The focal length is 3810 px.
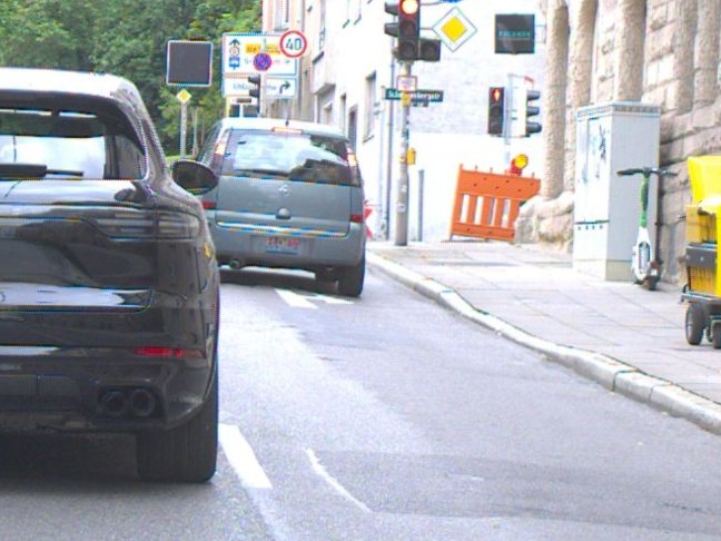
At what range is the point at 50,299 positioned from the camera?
46.8 ft

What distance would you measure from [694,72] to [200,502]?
25205mm

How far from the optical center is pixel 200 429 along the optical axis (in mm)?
14799

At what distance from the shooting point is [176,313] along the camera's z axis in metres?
14.3

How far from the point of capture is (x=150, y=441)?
15.1m

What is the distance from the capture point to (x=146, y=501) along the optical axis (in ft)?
48.3

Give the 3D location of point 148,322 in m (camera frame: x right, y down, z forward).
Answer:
(-0.80, 0.19, 14.41)

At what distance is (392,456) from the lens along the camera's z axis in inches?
699

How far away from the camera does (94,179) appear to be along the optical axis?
14506 millimetres

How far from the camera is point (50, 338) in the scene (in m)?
14.2

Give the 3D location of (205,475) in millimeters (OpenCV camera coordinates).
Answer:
(-611, 803, 15038)

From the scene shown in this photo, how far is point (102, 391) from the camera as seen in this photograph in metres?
14.3

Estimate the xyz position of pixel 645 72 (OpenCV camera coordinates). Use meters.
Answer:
(3.19, -2.20, 43.04)
